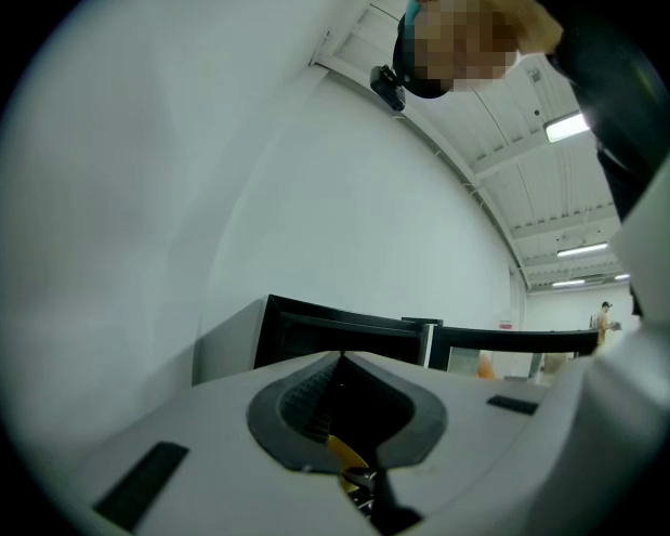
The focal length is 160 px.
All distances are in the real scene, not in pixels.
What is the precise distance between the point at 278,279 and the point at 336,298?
23.4 centimetres

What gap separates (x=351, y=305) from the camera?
2.193ft

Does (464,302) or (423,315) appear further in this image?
(464,302)

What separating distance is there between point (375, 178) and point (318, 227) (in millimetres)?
489

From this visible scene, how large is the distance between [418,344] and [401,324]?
80 millimetres

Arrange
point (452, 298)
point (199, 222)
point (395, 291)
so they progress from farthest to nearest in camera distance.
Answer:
point (452, 298), point (395, 291), point (199, 222)

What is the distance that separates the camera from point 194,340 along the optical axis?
386 mm

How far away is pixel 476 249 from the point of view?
1.386 metres

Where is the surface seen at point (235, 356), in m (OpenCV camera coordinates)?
(-0.318, 0.283, 0.438)

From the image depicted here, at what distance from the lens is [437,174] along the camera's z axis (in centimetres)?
120.4

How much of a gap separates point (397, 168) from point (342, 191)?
536mm

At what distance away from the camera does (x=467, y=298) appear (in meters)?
1.175

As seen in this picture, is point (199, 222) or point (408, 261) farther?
point (408, 261)

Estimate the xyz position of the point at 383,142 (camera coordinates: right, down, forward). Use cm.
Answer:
(33.0, -86.2, 93.0)

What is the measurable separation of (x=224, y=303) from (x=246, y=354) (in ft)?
0.583

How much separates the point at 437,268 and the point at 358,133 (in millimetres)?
1012

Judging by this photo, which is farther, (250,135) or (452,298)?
(452,298)

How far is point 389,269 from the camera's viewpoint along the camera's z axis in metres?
0.790

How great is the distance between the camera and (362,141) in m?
0.837

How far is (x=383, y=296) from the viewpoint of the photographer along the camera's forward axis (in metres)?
0.754

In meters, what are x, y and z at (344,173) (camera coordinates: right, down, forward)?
(0.047, -0.468, 0.742)

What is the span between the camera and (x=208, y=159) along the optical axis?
44.6 centimetres

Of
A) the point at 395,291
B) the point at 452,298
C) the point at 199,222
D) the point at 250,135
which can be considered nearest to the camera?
the point at 199,222
